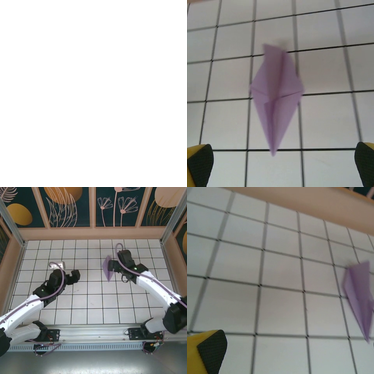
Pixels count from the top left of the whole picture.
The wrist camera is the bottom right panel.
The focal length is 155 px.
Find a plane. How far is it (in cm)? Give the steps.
Position in the image: (360, 296)
Opposite edges: (354, 264), (364, 338)
Size in the image = sqrt((364 - 354)^2 + (338 - 264)^2) = 75 px
True size: about 19.4 cm
Depth = focal length * true size / size in the image = 155 * 19.4 / 75 = 40.1 cm
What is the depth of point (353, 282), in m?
0.42
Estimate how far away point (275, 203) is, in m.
0.49
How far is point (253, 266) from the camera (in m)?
0.34
